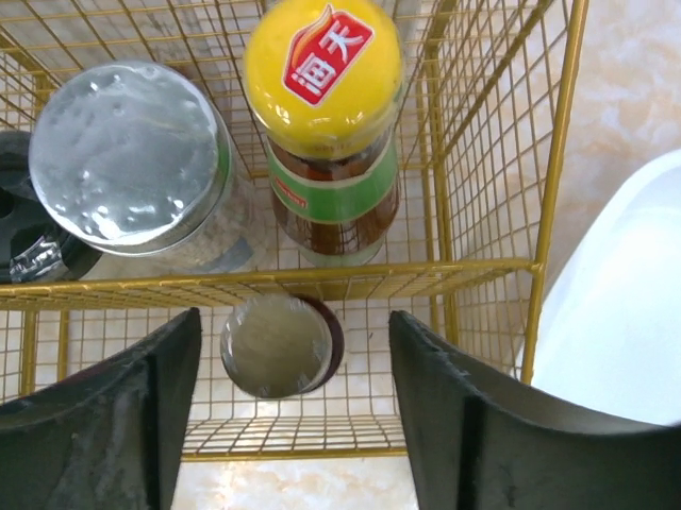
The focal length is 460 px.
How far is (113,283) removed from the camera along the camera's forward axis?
0.494 feet

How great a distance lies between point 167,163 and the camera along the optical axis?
0.13 metres

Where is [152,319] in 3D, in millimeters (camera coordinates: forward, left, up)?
(304, 128, -44)

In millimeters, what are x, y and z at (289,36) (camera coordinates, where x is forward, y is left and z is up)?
(90, 10, 43)

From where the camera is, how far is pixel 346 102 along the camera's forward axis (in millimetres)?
89

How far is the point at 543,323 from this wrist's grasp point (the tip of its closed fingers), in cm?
15.0

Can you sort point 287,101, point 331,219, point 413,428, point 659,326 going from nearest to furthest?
point 287,101
point 413,428
point 331,219
point 659,326

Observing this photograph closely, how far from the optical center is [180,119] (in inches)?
5.24

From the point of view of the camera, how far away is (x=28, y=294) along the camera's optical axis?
156 mm

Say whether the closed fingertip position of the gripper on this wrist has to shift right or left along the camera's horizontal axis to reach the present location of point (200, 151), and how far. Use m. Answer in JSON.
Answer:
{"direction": "left", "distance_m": 0.026}

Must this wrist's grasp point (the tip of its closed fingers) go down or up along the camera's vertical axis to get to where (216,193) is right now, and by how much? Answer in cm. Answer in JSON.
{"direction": "up", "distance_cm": 4.0}

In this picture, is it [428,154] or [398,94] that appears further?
[428,154]

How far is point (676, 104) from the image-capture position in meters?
0.33

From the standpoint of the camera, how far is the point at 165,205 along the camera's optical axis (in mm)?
129

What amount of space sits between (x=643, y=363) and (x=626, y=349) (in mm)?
14

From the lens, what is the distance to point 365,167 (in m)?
0.11

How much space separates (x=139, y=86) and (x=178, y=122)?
0.02 metres

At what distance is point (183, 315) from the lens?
133 millimetres

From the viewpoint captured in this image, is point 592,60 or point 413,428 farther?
point 592,60

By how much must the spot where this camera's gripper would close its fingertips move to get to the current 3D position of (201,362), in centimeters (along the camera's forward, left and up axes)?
(15.4, 7.8, -5.1)

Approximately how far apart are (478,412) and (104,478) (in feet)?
0.21

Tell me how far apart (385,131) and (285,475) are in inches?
10.26

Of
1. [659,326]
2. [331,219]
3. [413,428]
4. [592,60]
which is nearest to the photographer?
[413,428]

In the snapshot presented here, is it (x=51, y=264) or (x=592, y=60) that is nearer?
(x=51, y=264)

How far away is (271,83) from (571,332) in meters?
0.28

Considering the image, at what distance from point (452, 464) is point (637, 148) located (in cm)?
32.0

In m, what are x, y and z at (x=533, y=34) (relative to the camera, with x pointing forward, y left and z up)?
(0.336, -0.136, 0.157)
